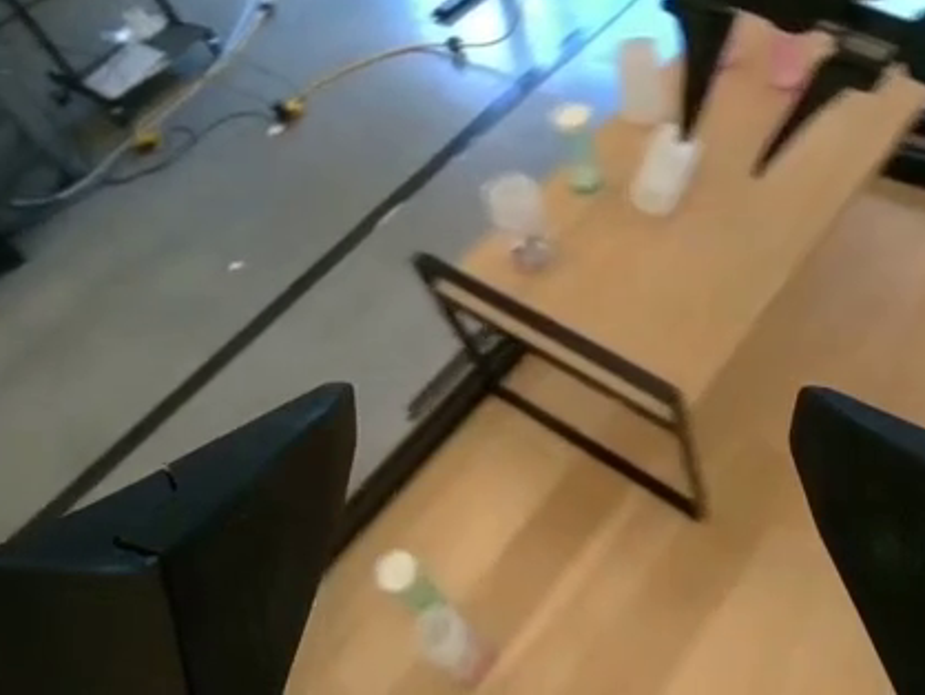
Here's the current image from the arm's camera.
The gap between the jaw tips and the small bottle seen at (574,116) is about 399 mm.
